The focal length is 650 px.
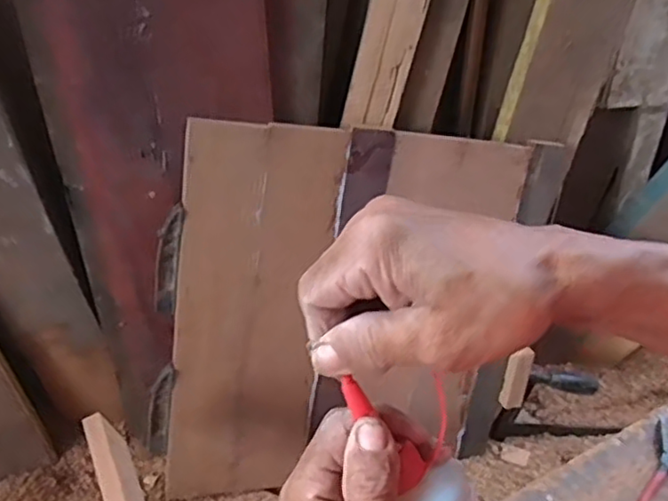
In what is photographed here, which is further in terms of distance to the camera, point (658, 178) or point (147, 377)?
point (658, 178)

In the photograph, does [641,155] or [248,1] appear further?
[641,155]

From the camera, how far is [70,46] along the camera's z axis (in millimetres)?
780

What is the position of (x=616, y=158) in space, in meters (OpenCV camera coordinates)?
(0.529, -0.171, 1.204)

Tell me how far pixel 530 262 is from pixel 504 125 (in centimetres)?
79.6

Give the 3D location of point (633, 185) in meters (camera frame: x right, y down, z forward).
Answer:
(0.572, -0.123, 1.225)

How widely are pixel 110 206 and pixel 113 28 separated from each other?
0.227 metres

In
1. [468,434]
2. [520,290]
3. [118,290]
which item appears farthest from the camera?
[468,434]

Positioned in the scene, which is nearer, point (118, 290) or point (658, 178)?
point (118, 290)

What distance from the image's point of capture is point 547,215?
103.7cm

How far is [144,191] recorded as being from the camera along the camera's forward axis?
0.889 meters

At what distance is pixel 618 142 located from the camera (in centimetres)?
118.2

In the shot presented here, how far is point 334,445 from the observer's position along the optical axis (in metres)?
0.318

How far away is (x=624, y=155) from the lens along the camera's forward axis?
119.6 centimetres

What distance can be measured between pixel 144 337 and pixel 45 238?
0.211 m

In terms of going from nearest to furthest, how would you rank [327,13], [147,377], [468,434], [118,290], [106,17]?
[106,17], [327,13], [118,290], [147,377], [468,434]

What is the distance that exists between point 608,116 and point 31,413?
110.3cm

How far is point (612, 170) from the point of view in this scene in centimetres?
122.3

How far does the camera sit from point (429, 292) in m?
0.271

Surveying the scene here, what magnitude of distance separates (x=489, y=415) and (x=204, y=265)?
597mm

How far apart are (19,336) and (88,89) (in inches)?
16.71

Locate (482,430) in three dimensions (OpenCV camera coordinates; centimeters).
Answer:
(27.5, 33.2, 117.0)

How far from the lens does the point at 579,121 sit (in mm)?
1024
